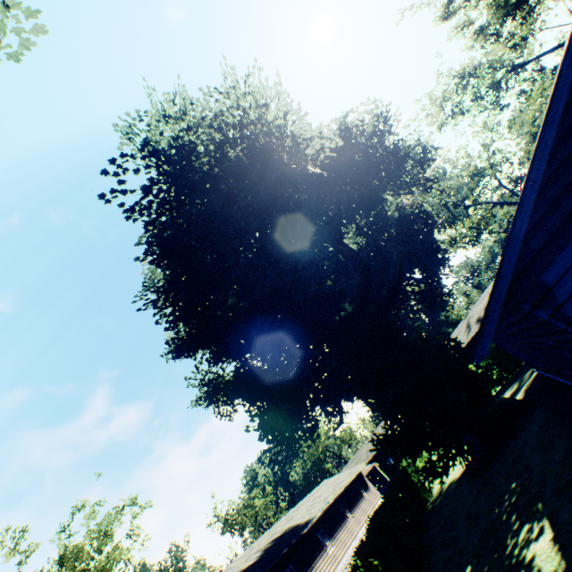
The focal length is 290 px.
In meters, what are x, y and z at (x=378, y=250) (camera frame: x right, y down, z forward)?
(8.05, -3.07, 24.89)

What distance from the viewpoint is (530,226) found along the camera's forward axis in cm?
507

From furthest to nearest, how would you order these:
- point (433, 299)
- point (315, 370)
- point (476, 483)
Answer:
point (433, 299) > point (315, 370) > point (476, 483)

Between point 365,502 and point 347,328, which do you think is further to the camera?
point 365,502

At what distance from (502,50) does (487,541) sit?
34.8m

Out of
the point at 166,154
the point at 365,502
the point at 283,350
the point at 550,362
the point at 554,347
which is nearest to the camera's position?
the point at 554,347

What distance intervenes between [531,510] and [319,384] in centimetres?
1278

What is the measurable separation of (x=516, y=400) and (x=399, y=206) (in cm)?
1607

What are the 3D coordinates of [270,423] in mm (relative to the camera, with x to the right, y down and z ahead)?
(-1180, 10351, 21578)

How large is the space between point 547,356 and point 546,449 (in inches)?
160

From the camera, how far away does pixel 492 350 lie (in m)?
26.4

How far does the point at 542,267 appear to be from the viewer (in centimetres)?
489

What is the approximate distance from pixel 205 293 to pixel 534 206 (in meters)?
18.4

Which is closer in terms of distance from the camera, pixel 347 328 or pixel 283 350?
pixel 347 328

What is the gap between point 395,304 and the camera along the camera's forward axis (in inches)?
1038

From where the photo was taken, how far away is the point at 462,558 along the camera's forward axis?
9758 millimetres

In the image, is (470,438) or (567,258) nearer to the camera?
(567,258)

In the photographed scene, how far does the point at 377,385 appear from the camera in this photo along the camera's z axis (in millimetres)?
17359

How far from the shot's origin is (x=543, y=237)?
4945 mm

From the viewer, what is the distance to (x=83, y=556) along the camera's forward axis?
22.3 metres

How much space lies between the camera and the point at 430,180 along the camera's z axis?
17.7m

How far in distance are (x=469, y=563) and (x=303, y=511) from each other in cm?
2265

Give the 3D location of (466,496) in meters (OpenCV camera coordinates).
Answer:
(8.64, 10.04, 13.65)
